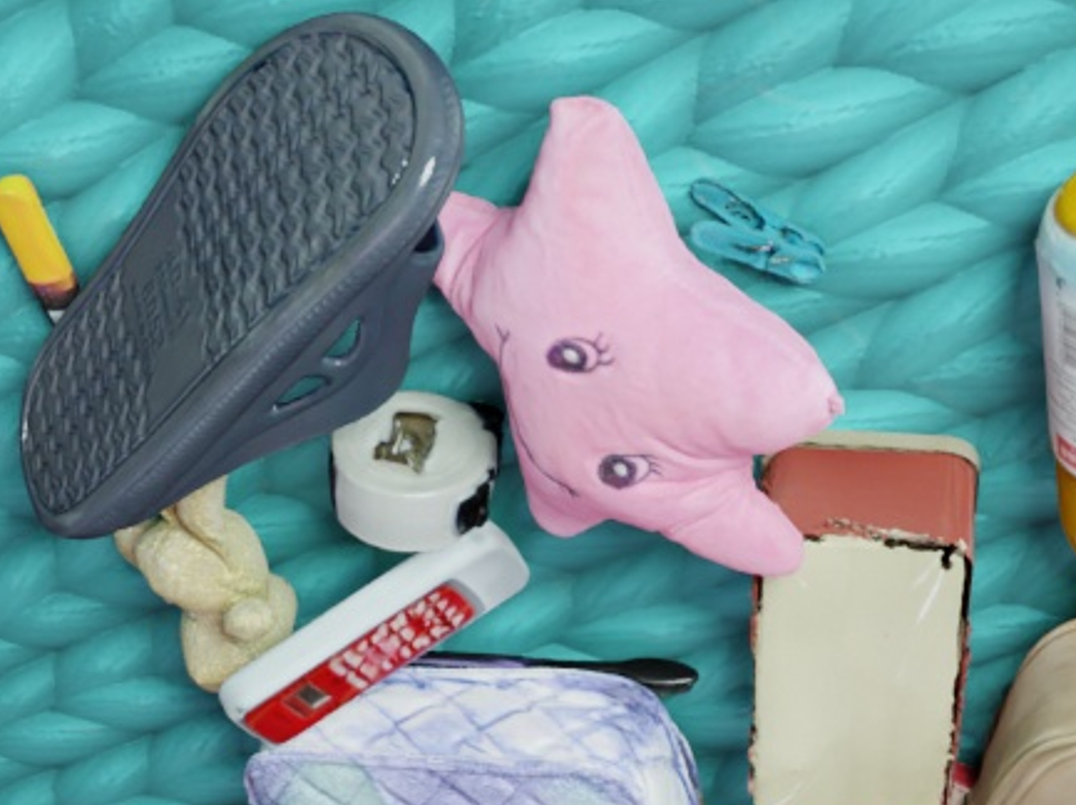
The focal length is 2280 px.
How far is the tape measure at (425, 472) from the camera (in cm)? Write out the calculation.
Edge pixels: (330, 460), (498, 460)
True size across the view ~ 6.6 cm
Apparent size = 498 - 330 = 168 px
Depth = focal length * true size / apparent size = 2280 * 6.6 / 168 = 89.6 cm
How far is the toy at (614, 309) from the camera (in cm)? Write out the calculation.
Edge pixels: (456, 190), (774, 578)
True size across the view ~ 17.7 cm
Apparent size = sqrt((774 - 456)**2 + (578 - 190)**2) = 502 px
Depth = focal length * true size / apparent size = 2280 * 17.7 / 502 = 80.4 cm
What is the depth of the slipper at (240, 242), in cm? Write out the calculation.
Edge pixels: (409, 29), (63, 538)
True size across the view ~ 22.5 cm
Apparent size = sqrt((409 - 63)**2 + (538 - 29)**2) = 615 px
Depth = focal length * true size / apparent size = 2280 * 22.5 / 615 = 83.4 cm
